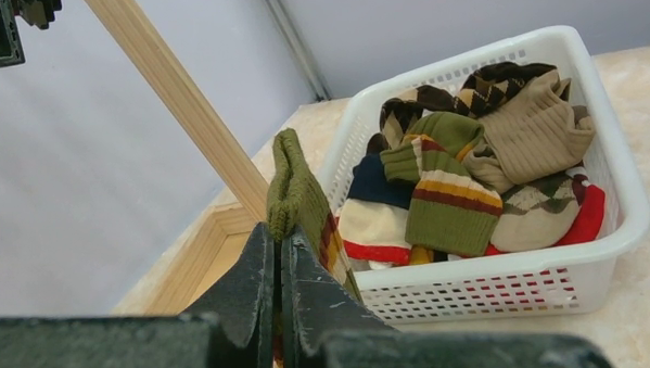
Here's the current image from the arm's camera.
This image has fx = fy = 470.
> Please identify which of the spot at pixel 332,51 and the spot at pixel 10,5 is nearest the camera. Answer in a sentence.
Pretty sure it's the spot at pixel 10,5.
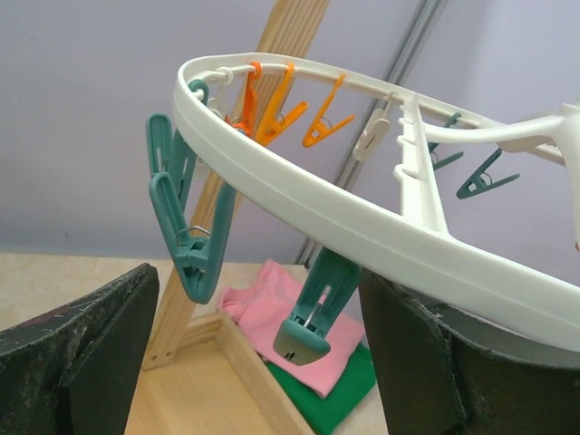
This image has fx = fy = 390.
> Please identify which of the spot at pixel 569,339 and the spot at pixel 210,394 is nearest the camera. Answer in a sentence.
Pretty sure it's the spot at pixel 569,339.
